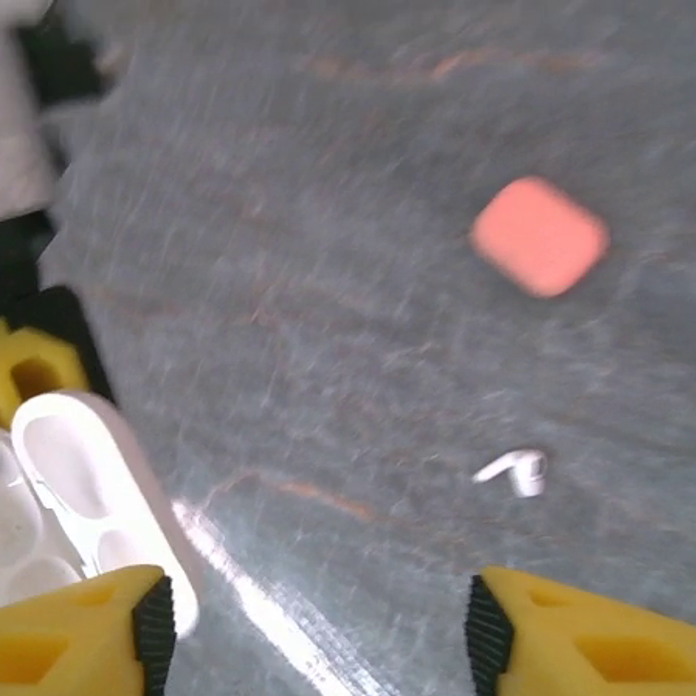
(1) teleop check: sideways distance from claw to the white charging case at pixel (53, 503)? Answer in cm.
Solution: left: 5.7 cm
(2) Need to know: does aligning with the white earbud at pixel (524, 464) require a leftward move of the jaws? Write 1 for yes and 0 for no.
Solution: 0
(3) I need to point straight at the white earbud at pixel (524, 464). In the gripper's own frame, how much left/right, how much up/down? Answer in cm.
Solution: right: 9.8 cm, down: 9.6 cm
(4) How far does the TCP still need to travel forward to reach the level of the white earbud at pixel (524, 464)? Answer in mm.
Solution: 171 mm
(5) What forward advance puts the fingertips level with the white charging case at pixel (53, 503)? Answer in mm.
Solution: 34 mm
